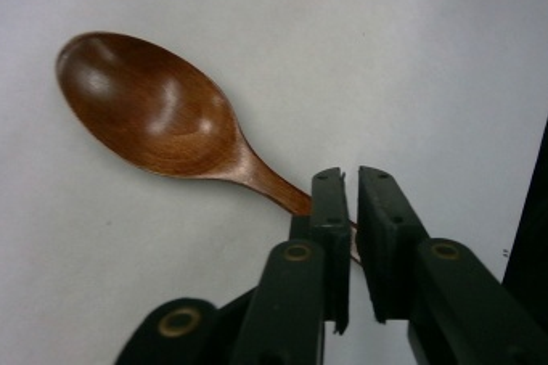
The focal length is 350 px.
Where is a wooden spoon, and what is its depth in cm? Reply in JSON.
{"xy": [150, 105], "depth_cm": 11.8}
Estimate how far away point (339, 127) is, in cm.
14.0
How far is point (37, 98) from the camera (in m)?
0.129
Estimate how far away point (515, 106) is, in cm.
15.1
